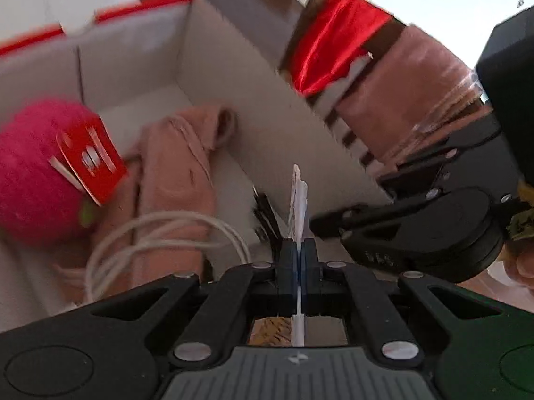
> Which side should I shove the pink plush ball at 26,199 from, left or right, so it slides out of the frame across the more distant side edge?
left
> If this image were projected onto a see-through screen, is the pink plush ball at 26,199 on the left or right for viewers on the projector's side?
left
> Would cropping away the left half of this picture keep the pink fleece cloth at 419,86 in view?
yes
